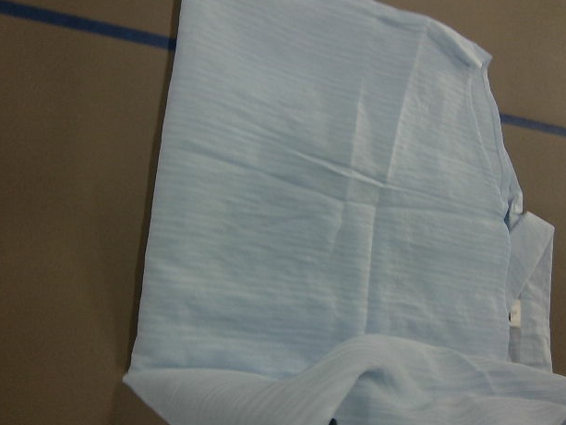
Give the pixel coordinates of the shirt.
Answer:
(339, 220)
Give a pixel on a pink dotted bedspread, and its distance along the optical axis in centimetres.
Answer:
I can't find the pink dotted bedspread in this picture.
